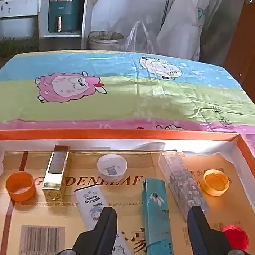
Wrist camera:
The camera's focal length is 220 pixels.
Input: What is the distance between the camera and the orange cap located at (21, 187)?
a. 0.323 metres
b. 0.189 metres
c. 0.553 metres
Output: b. 0.189 metres
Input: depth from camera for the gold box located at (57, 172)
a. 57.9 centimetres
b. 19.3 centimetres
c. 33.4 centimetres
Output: b. 19.3 centimetres
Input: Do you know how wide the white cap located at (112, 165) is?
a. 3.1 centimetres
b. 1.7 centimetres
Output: a. 3.1 centimetres
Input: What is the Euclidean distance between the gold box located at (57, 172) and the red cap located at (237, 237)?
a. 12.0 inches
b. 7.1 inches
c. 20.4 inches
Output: b. 7.1 inches
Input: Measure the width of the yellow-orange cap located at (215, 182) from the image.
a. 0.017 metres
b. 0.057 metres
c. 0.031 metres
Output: c. 0.031 metres
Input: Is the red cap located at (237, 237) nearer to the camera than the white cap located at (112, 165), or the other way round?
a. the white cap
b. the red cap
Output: b. the red cap
